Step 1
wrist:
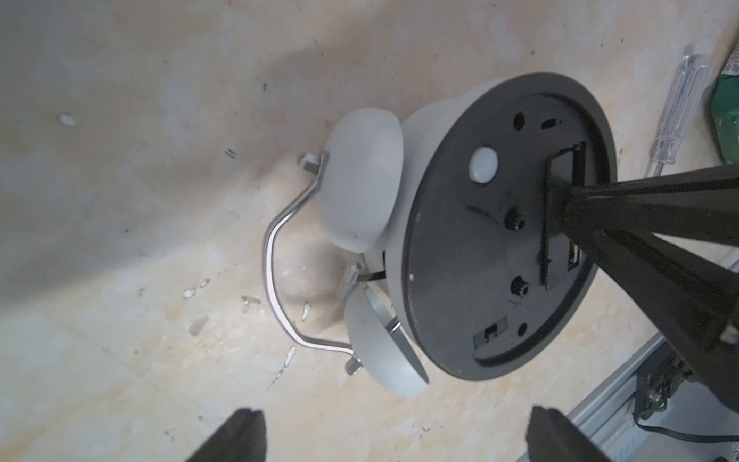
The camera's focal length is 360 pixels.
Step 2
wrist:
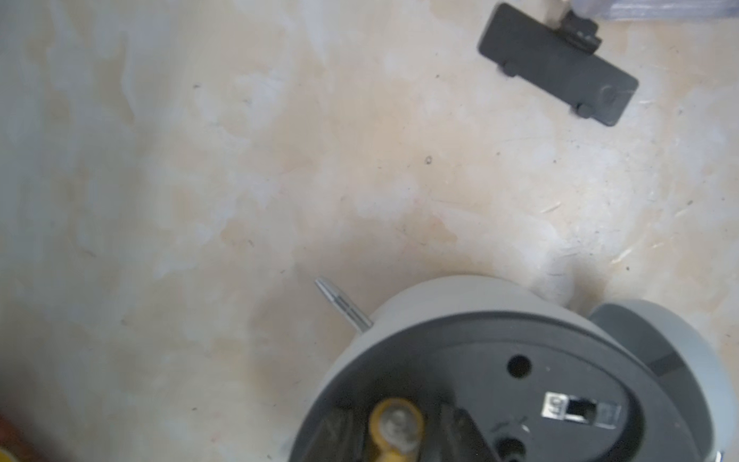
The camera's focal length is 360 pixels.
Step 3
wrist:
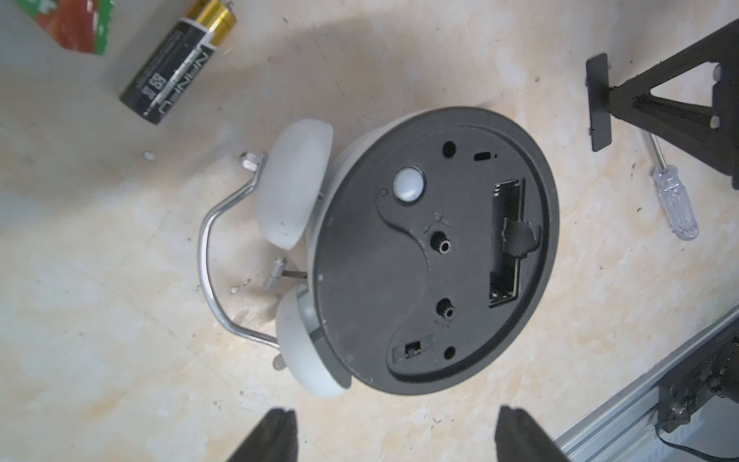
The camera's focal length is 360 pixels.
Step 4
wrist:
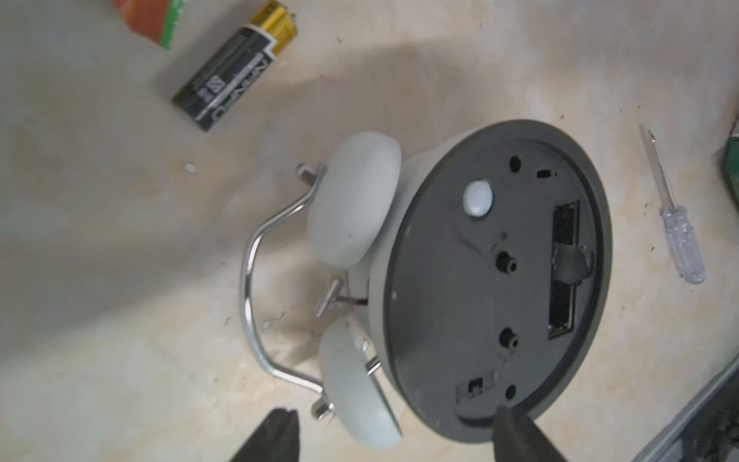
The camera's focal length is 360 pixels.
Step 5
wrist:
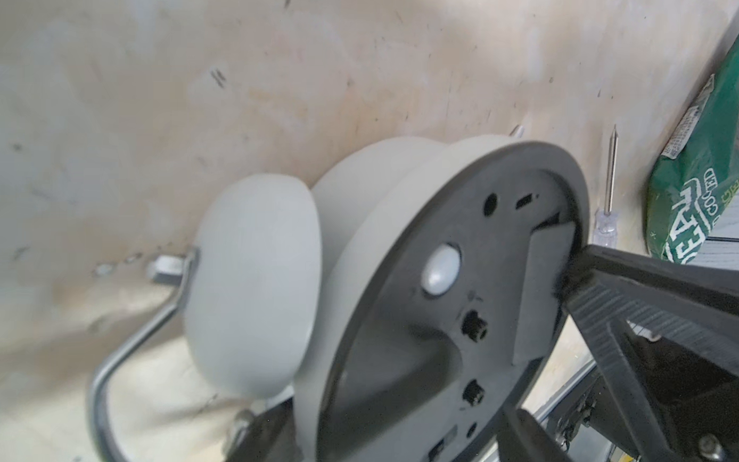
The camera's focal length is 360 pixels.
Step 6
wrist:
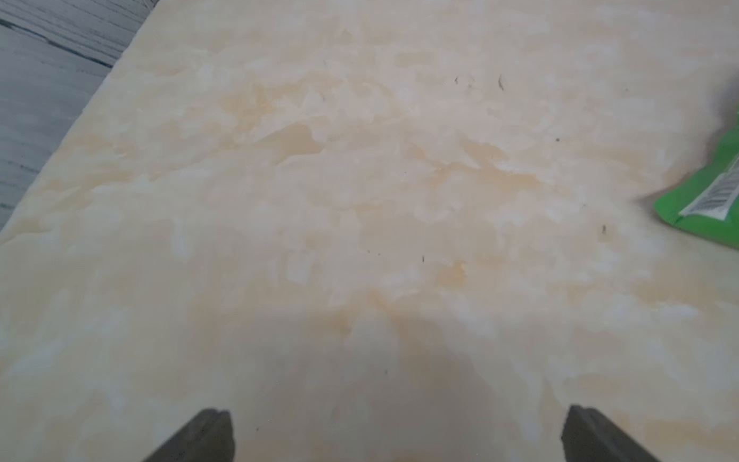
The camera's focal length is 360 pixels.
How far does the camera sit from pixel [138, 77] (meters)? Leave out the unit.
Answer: 0.265
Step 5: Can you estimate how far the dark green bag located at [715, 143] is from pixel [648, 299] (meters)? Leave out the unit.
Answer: 0.308
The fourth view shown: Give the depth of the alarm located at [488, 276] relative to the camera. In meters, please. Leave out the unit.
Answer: 0.130
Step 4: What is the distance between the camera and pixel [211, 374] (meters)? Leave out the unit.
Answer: 0.143
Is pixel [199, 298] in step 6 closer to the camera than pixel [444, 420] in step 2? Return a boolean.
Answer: false
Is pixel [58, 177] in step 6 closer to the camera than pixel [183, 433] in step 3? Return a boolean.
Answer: false
